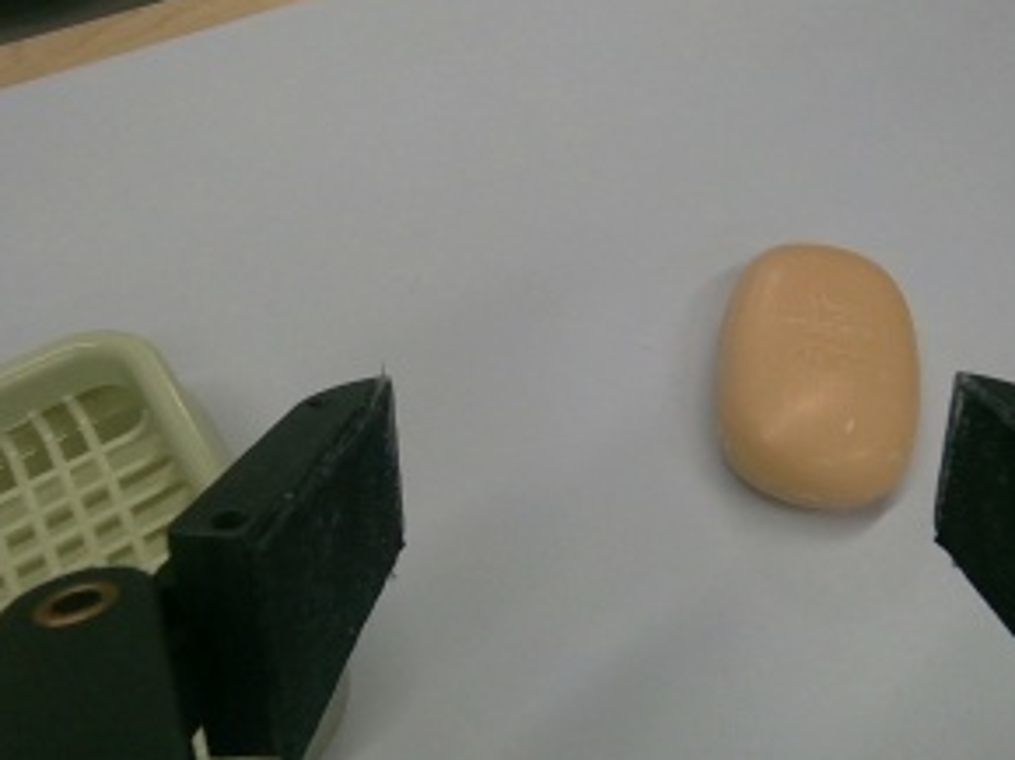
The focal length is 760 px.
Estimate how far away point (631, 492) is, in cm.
21.2
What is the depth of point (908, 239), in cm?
27.6
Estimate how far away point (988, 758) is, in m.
0.174
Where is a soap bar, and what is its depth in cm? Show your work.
Position in the image: (820, 369)
Edge pixels: (719, 378), (918, 378)
Span in the image = 918 - 719 = 199 px
Physical span ≈ 5.6 cm
Distance from the camera = focal length * physical span / span in the image = 760 * 5.6 / 199 = 21.4 cm
